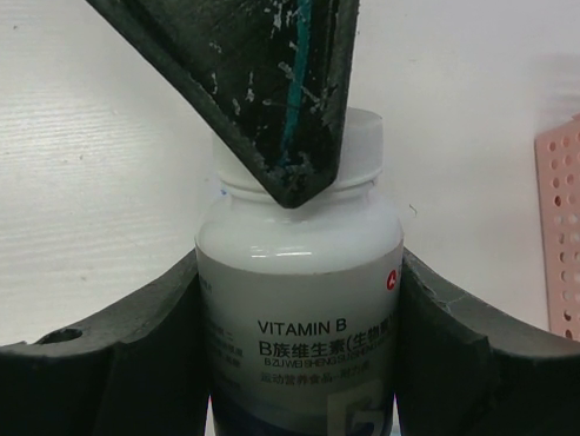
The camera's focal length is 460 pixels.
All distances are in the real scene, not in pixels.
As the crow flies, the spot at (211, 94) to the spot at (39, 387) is 0.05 m.
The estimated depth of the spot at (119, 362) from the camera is 0.07 m.
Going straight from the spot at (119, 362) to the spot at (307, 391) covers 0.05 m.
